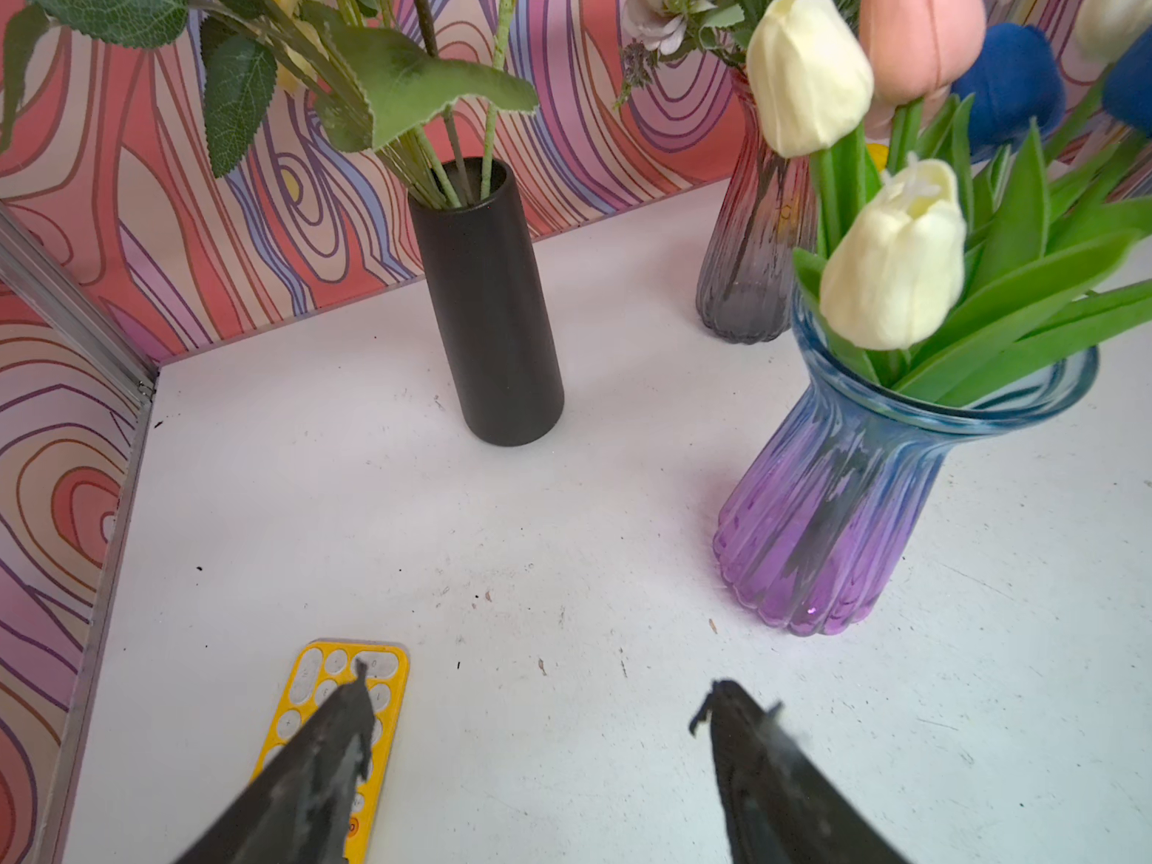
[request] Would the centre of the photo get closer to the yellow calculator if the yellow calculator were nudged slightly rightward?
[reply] Yes
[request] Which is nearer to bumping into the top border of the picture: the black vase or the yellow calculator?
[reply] The black vase
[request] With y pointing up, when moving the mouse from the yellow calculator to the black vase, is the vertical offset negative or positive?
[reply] Positive
